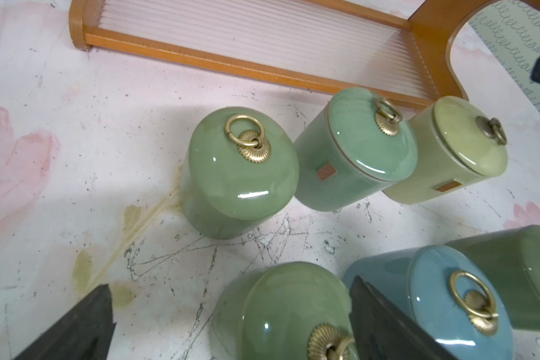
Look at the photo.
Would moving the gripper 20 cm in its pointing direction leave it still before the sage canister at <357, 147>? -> no
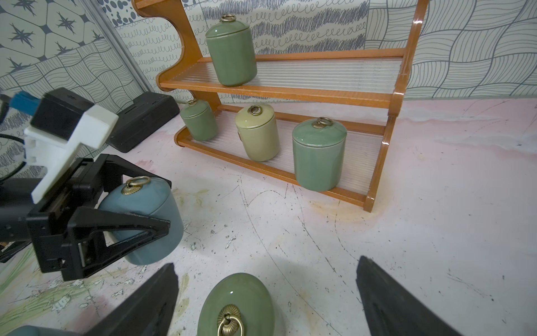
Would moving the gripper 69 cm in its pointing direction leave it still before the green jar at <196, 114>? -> no
